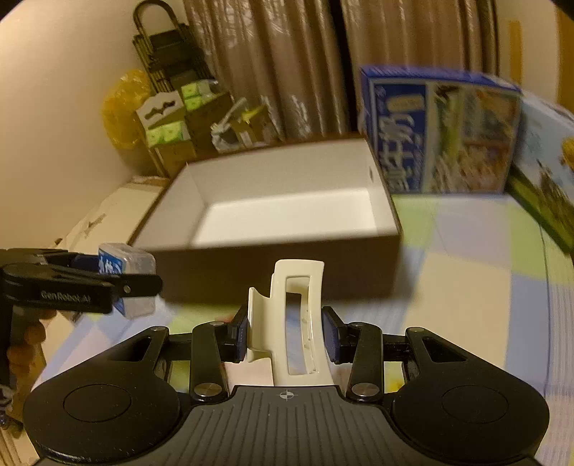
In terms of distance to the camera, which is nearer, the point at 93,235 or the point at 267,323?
the point at 267,323

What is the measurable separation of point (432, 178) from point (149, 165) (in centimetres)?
164.3

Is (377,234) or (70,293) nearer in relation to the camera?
(70,293)

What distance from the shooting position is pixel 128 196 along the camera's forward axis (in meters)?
1.38

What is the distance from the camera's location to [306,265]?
15.2cm

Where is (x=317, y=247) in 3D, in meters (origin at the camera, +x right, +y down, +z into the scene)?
(0.031, 0.000, 0.269)

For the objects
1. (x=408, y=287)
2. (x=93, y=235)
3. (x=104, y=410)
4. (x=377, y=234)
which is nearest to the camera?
(x=104, y=410)

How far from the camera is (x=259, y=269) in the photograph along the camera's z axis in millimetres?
304

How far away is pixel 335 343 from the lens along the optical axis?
0.333 ft

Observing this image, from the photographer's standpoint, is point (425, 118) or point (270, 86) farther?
point (270, 86)

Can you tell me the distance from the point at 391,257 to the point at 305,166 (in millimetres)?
266

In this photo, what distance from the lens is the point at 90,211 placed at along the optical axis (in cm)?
139.7

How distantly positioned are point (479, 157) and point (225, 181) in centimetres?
48.6

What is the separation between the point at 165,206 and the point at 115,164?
1.48 meters

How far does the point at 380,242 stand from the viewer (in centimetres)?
25.6

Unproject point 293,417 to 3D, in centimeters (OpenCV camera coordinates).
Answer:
(0.1, 3.6, 4.9)

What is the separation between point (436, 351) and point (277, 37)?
1.74 metres

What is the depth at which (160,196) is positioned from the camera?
405 mm

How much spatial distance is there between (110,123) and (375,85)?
157.0 cm

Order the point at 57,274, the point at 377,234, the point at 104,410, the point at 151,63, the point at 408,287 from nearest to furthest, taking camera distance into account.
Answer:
the point at 104,410
the point at 57,274
the point at 377,234
the point at 408,287
the point at 151,63

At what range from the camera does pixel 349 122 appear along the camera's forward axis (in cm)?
143.9

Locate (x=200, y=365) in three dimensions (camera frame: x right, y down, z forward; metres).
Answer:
(-0.024, 0.033, 0.068)

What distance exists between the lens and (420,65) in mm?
994
